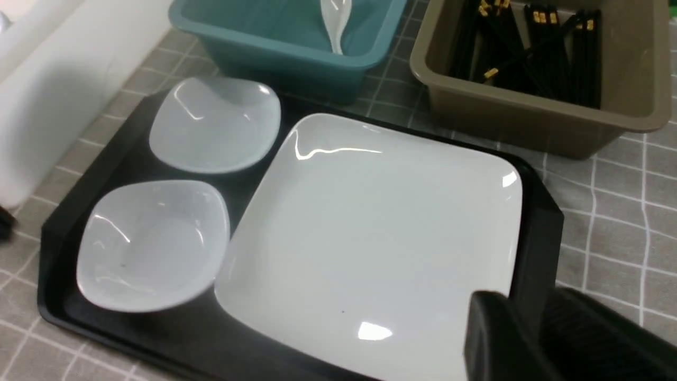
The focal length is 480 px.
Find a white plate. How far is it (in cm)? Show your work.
Location: (377, 232)
Endpoints: (248, 205), (508, 291)
Size in the image = √((508 - 248)² + (291 - 205)²) = 274 px
True size ≈ 24.3 cm
Distance from the camera = focal length × true size / size in the image = 480 × 24.3 / 274 = 42.6 cm
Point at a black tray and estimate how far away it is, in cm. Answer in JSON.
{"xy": [189, 339], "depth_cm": 39.6}
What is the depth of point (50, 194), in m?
0.478
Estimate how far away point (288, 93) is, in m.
0.547
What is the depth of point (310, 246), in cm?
43.7
